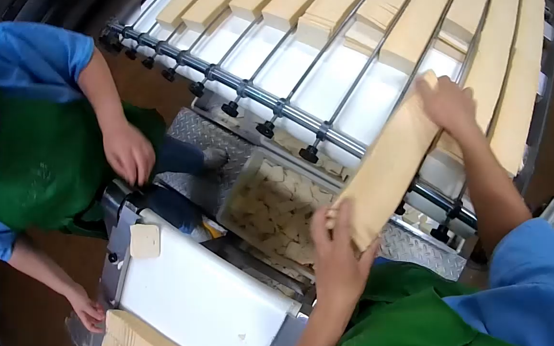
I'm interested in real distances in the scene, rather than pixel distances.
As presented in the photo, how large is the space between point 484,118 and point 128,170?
2.187 ft

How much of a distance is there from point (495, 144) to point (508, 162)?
0.045 metres

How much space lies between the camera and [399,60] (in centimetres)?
52.9

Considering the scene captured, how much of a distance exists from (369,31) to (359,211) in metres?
0.414

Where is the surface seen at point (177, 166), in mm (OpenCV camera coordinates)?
(-420, -30, 1195)

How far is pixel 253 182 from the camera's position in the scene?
4.866 ft

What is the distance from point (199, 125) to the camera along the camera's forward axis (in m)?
1.636

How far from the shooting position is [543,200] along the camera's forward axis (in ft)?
4.399

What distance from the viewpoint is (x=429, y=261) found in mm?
1252

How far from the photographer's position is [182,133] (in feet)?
5.475

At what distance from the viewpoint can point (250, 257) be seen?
1489 mm

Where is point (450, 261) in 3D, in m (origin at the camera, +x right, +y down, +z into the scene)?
(0.853, 0.446, 1.234)

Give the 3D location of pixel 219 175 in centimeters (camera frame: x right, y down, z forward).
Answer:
(-30.9, 1.4, 156.2)

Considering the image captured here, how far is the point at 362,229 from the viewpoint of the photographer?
38.1 cm

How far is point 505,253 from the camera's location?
24.5 cm

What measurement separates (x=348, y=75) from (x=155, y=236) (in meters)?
0.545

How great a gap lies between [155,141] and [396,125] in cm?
74.3
